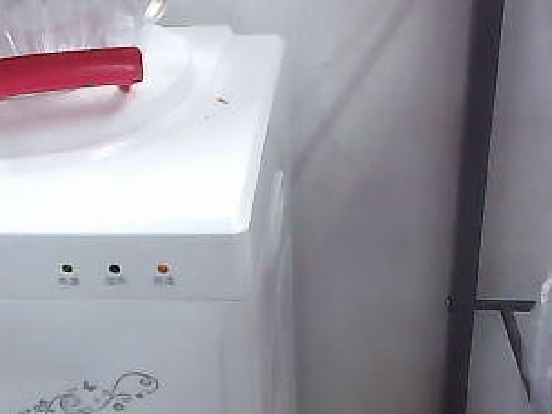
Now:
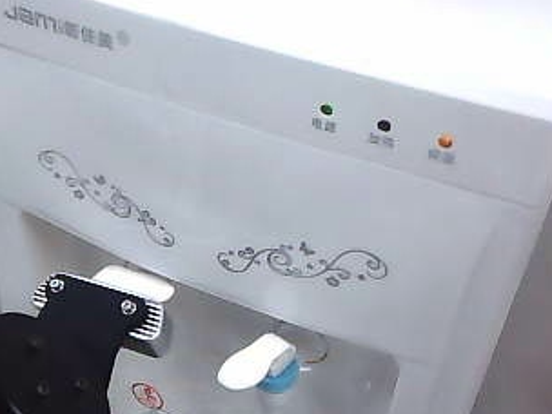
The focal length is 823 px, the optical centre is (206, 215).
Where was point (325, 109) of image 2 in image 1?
[66, 268]
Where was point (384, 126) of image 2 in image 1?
[114, 269]
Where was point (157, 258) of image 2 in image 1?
out of view
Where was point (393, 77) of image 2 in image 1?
[108, 231]
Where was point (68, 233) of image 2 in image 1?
out of view
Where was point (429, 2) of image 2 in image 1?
[126, 167]
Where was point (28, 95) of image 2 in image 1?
out of view
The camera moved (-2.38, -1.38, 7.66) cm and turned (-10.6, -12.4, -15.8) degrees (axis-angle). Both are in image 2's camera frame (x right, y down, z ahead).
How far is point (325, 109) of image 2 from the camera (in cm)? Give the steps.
Same point in image 1: (66, 268)
Lens distortion: small
Corrected for the turn = (66, 268) rotated by (10.6, 12.4, 15.8) degrees = (255, 101)
Disparity in x = 255 - 325 = -70 px
Pixels from centre = 255 - 206 = 49 px
Depth = (focal length * move right - pixels from centre * move ahead) / disparity = (823 * (-2.38) - 49 * 7.66) / (-70) = (-1958.74 - 375.34) / (-70) = -2334.08 / (-70) = 33.3 cm
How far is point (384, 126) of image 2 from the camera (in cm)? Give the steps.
Same point in image 1: (114, 269)
Lens distortion: small
Corrected for the turn = (114, 269) rotated by (10.6, 12.4, 15.8) degrees = (301, 115)
Disparity in x = 301 - 384 = -83 px
Pixels from centre = 301 - 206 = 95 px
Depth = (focal length * move right - pixels from centre * move ahead) / disparity = (823 * (-2.38) - 95 * 7.66) / (-83) = (-1958.74 - 727.7) / (-83) = -2686.44 / (-83) = 32.4 cm
